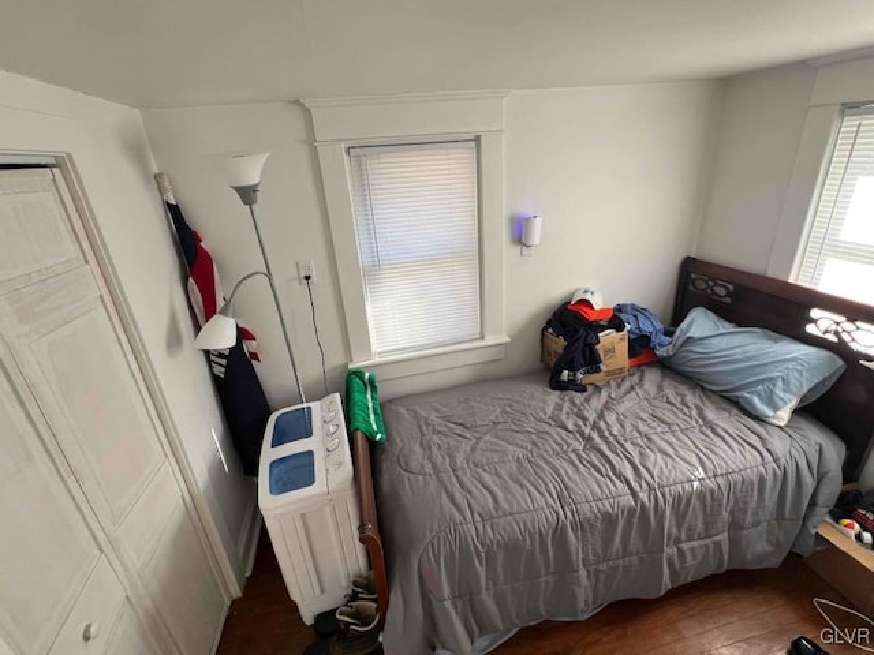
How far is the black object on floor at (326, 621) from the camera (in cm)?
159.6
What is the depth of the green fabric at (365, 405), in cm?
196.3
